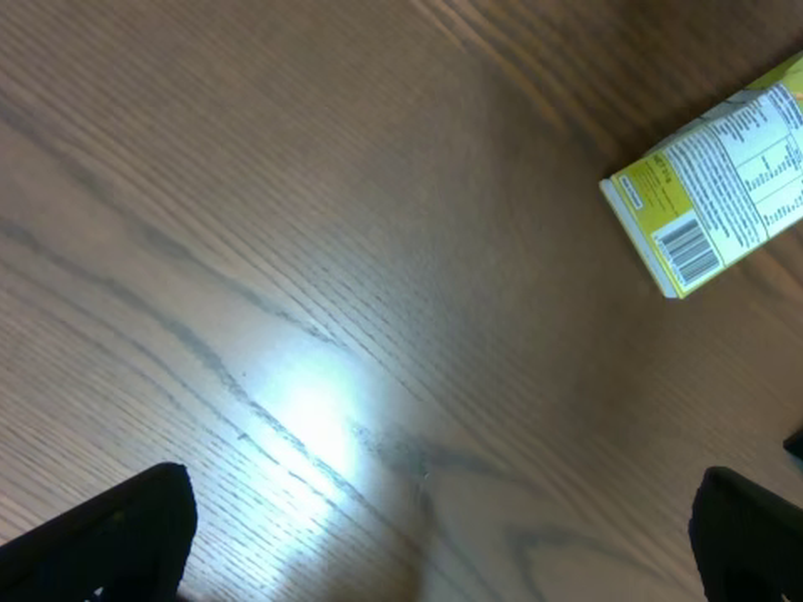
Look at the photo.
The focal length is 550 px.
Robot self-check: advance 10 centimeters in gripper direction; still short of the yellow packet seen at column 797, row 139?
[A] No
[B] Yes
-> [B] Yes
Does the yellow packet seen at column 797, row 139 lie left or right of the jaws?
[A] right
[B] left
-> [A] right
